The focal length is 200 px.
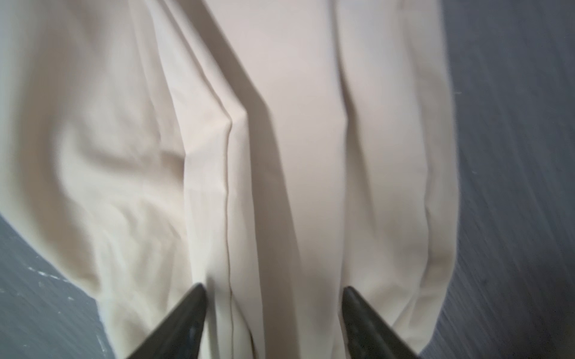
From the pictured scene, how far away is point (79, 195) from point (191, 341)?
0.354 feet

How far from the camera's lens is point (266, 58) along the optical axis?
109 millimetres

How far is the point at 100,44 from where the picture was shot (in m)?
0.109

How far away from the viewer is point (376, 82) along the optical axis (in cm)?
11.9

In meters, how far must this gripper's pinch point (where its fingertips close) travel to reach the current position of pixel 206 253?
0.040

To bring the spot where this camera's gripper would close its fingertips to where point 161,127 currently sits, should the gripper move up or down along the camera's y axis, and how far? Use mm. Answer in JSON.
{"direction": "up", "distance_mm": 79}

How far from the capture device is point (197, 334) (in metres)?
0.081

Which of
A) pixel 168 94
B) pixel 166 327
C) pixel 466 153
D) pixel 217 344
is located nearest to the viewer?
pixel 166 327

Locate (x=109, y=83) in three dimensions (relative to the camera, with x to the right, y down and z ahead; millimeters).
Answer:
(-92, -51, 112)

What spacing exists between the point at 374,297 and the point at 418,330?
4.7 cm

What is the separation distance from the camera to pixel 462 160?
0.138 metres

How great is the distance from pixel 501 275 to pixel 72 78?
31.3cm

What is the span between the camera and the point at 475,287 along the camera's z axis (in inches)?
6.21

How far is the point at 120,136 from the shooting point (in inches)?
4.52

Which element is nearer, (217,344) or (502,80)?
(217,344)

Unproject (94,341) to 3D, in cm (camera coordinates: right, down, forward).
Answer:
(-14.9, 12.4, 16.5)

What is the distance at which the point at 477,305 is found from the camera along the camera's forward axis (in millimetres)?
161

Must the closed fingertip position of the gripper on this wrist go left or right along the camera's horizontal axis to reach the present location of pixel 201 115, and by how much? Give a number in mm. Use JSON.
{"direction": "left", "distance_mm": 38}

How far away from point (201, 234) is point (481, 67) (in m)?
0.195

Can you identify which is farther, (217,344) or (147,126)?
(147,126)

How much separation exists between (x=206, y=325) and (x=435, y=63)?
187 mm

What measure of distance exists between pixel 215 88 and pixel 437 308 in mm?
218

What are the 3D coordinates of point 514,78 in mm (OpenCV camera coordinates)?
(152, -61, 129)

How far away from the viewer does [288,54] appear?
0.358 ft

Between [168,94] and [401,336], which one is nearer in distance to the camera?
[168,94]

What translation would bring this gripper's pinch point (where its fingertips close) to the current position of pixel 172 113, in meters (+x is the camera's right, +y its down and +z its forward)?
(-0.058, -0.086, 0.020)

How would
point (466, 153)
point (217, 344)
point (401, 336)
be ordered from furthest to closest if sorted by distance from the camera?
point (401, 336), point (466, 153), point (217, 344)
